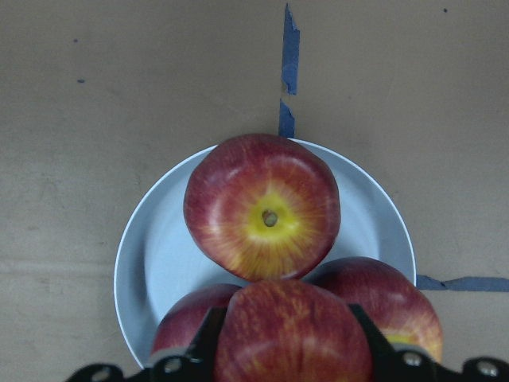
alignment offset from the gripper's centerline to the apple @ x=262, y=215:
left by 1 cm, up by 5 cm
remaining end effector advance to the apple @ x=262, y=215:
1 cm
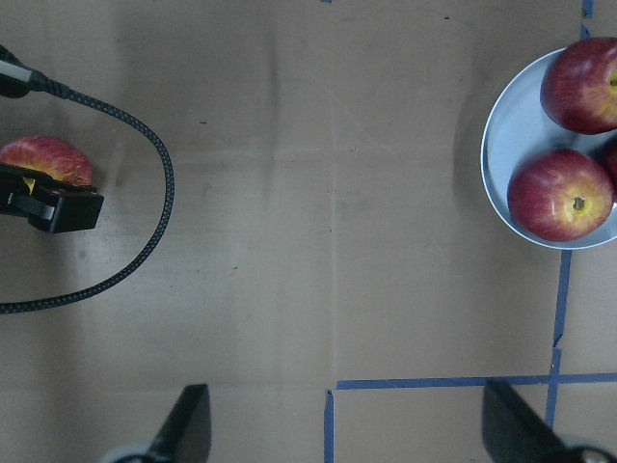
alignment offset from the gripper's centerline to the apple @ x=560, y=192:
right by 19 cm, up by 7 cm
remaining end effector advance to the apple @ x=560, y=192:
21 cm
